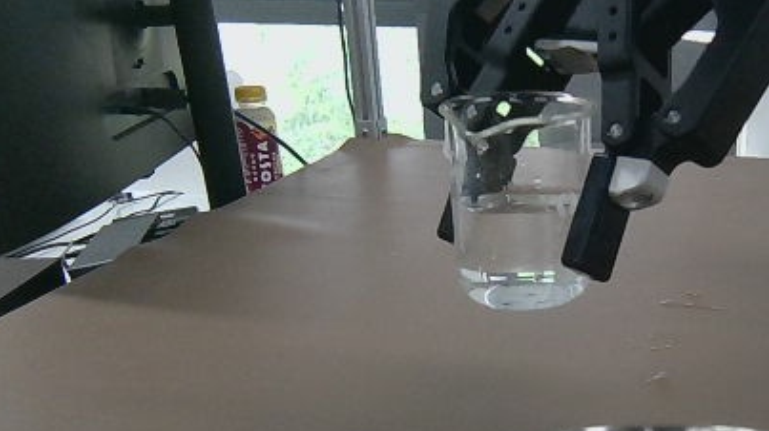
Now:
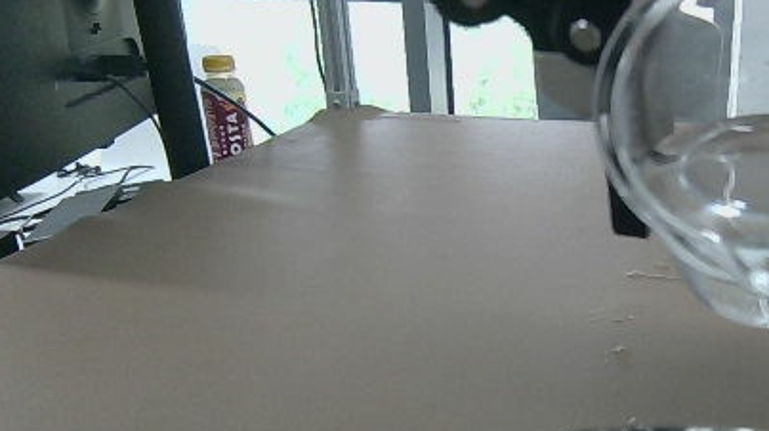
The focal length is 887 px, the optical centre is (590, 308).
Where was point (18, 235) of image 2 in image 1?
[62, 262]
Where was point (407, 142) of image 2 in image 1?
[434, 170]
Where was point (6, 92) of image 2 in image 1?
[59, 127]
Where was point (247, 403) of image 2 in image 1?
[306, 429]
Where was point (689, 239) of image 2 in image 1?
moved
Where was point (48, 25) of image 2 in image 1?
[97, 62]
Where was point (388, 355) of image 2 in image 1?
[436, 383]
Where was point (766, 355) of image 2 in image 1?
out of view
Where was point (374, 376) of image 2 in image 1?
[425, 403]
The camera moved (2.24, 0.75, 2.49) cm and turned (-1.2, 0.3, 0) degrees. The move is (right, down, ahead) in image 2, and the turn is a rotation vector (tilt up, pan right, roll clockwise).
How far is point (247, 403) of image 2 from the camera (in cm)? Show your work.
Match in image 1: (306, 429)
Lens distortion: small
With the camera's turn undone = (306, 429) rotated by (1.2, -0.3, 0) degrees = (302, 410)
Disparity in x = 302 - 247 = 55 px
Pixels from centre = 302 - 590 = -288 px
Depth = (focal length * move right - pixels from centre * move ahead) / disparity = (887 * 2.24 - (-288) * 2.49) / 55 = (1986.88 - (-717.12)) / 55 = 2704 / 55 = 49.2 cm
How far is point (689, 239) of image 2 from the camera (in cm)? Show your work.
Match in image 1: it moved, so can't triangulate
Depth by eye: about 20.0 cm
